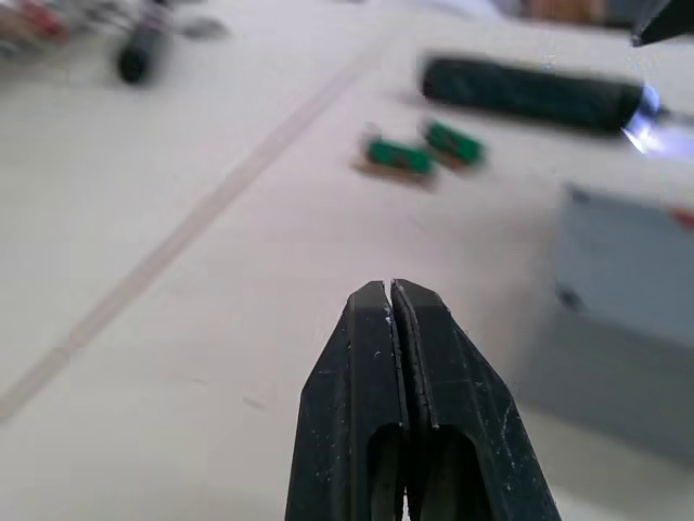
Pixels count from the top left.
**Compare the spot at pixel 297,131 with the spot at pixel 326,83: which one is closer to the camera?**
Looks like the spot at pixel 297,131.

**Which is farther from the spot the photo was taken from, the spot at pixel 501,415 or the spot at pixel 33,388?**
That's the spot at pixel 33,388.

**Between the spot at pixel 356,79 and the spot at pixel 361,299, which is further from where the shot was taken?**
The spot at pixel 356,79 is more distant.

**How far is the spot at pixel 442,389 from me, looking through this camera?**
6.1 centimeters from the camera.

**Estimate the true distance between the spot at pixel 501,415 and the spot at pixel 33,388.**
Around 18.1 centimeters.

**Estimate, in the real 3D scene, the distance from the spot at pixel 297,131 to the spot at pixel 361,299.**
approx 25.7 centimeters

